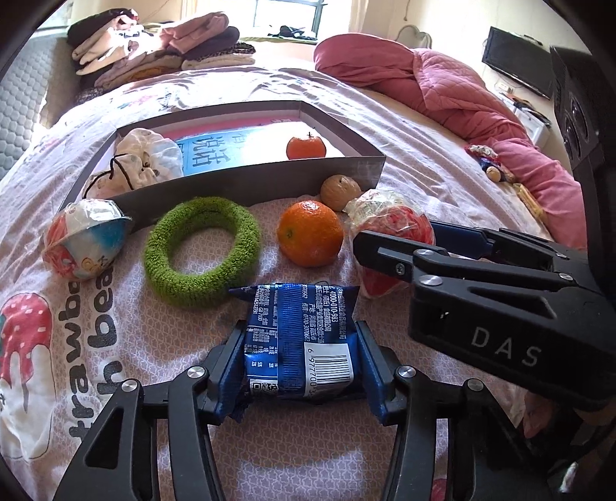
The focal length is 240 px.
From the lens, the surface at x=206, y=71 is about fifty-eight centimetres away.
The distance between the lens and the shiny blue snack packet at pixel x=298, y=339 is ten centimetres.
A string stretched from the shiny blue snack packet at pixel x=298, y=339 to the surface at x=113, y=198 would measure sixteen centimetres.
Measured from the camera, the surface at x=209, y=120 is twenty-nine centimetres away.
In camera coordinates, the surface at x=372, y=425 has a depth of nine centimetres.
